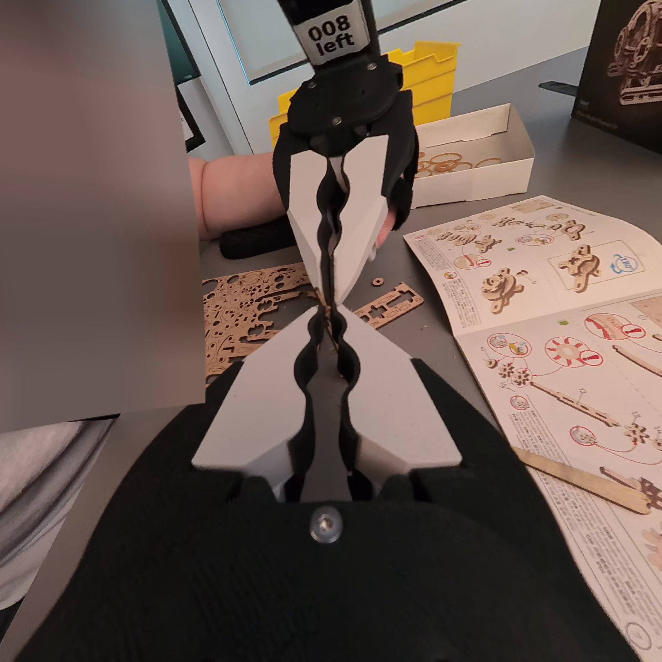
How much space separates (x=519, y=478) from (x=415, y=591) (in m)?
0.035

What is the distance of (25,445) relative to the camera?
0.696 feet

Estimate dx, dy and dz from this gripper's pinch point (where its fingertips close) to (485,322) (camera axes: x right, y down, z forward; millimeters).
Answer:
(111, 7, 44)

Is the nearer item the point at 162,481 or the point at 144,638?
the point at 144,638

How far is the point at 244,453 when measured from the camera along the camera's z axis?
6.6 cm

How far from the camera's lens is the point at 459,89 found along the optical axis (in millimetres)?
2253

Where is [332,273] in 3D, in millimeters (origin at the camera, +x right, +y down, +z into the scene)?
(1, -32, 156)

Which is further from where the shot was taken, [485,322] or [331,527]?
[485,322]

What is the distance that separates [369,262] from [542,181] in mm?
204

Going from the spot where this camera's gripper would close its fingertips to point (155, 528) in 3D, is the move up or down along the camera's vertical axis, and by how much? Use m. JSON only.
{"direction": "down", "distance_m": 0.051}

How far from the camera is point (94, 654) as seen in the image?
0.122ft

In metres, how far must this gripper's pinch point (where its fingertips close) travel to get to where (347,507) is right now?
0.111

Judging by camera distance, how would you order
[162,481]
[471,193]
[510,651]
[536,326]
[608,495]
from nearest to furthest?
1. [510,651]
2. [162,481]
3. [608,495]
4. [536,326]
5. [471,193]

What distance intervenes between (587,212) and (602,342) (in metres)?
0.130

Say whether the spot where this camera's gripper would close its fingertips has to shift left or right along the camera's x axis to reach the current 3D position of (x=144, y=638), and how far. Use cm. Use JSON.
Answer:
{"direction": "left", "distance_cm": 2.4}

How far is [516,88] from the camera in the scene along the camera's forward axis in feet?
1.636

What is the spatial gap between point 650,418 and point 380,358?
15.0 cm

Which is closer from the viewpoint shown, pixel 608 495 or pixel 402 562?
pixel 402 562

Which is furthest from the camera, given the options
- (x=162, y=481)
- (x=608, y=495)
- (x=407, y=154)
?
(x=407, y=154)

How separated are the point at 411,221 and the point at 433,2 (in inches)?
112.06

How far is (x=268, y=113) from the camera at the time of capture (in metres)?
2.338

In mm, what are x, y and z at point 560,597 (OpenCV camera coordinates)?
(37, 43, 45)

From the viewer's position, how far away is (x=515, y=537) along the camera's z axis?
0.170 feet

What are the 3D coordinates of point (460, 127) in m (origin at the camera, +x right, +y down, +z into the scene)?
(0.188, -0.296, 0.403)

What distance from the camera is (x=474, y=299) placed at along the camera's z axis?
202 millimetres

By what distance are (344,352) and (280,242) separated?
0.934 ft

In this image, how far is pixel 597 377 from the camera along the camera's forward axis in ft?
0.510
